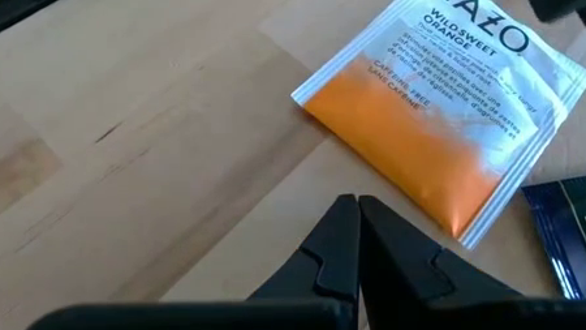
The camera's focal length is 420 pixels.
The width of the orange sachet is 6.1cm.
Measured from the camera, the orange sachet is 11.9cm away.
